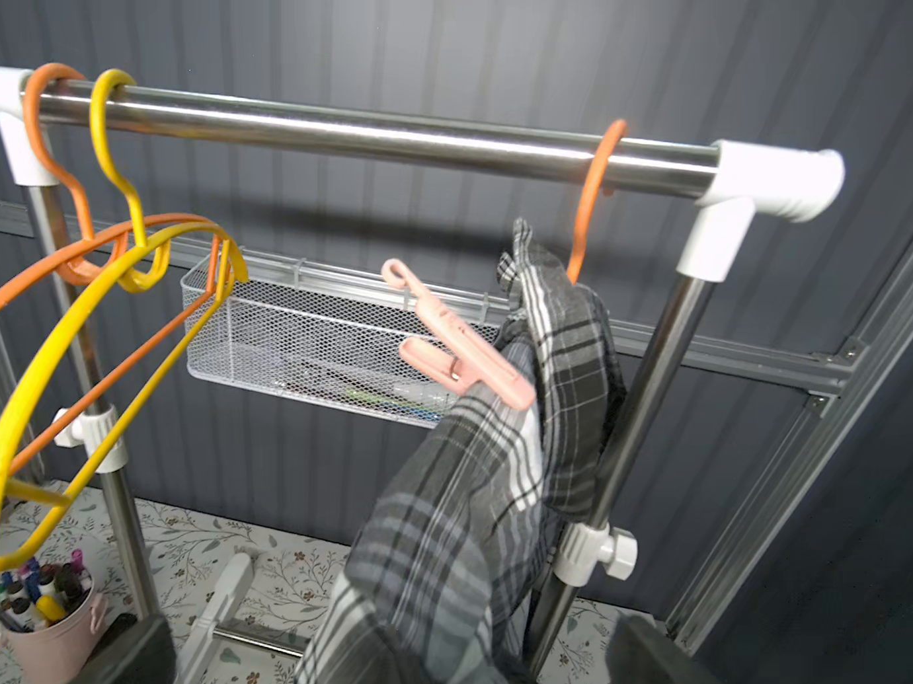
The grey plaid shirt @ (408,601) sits 5.3 in from the camera.
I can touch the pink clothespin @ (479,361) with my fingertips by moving 1.2 in right, 0.7 in up and 3.9 in forward.
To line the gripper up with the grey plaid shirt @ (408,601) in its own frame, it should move 0.1 in right and 1.0 in down.
